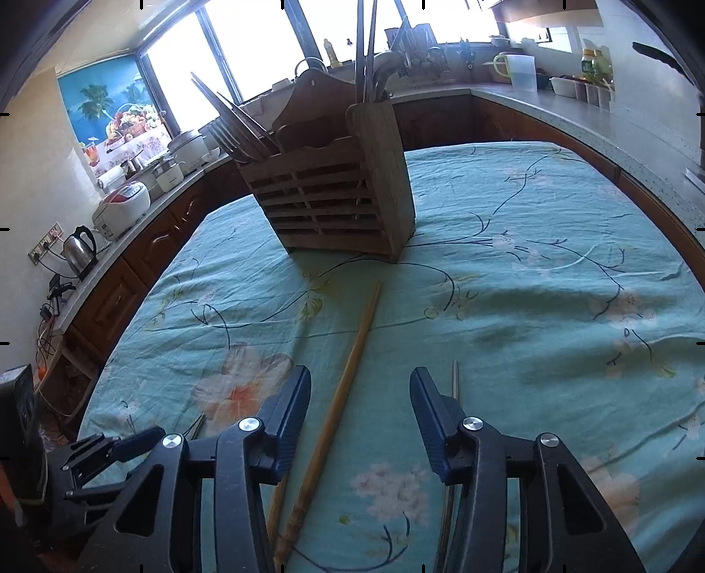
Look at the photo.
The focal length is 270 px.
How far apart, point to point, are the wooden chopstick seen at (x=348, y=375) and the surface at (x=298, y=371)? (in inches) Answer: 2.5 in
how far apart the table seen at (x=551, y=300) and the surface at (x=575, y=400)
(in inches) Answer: 2.9 in
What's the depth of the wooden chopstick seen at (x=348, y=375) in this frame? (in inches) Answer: 6.7 in
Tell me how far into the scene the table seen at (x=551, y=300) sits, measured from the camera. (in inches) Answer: 6.2 in
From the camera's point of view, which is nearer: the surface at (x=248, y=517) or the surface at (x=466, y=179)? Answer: the surface at (x=248, y=517)
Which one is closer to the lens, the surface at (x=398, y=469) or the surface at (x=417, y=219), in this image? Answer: the surface at (x=398, y=469)
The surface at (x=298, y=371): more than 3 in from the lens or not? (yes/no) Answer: yes
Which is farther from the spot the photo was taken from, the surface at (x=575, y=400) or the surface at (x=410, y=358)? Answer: the surface at (x=410, y=358)
